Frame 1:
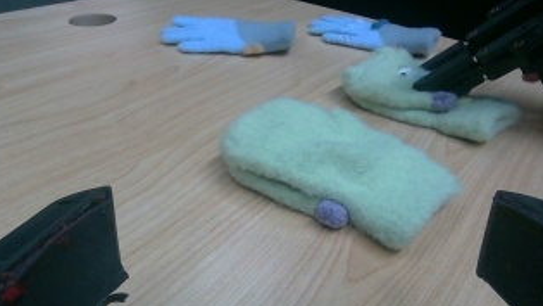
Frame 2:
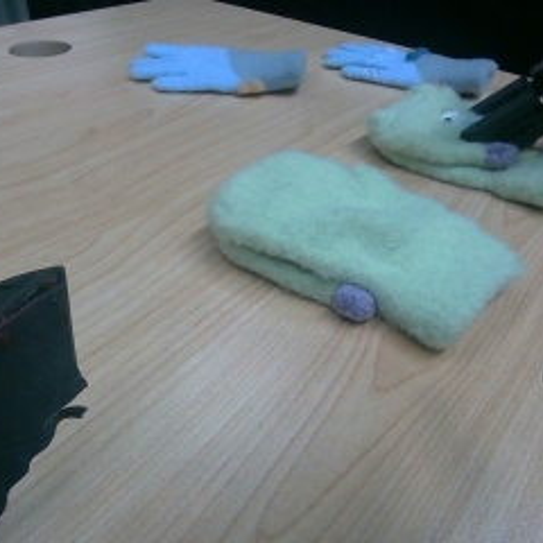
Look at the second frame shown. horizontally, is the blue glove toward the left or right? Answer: Right
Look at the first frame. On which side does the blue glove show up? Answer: Right
